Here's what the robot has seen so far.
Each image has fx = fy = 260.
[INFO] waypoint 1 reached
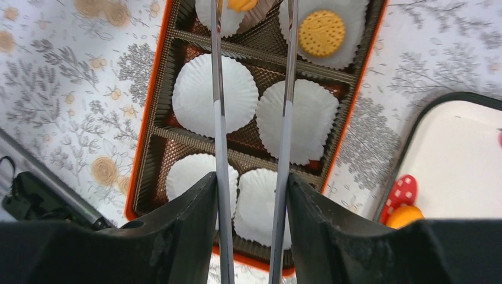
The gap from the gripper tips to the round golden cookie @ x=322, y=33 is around nineteen centimetres.
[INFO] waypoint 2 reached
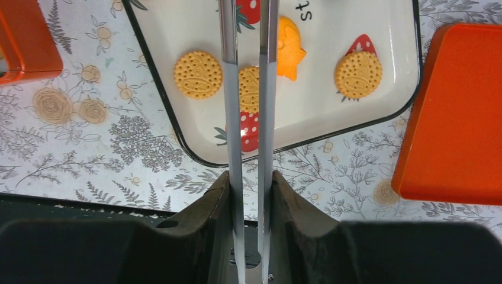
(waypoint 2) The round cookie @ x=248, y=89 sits fourteen centimetres from the gripper's fingertips.
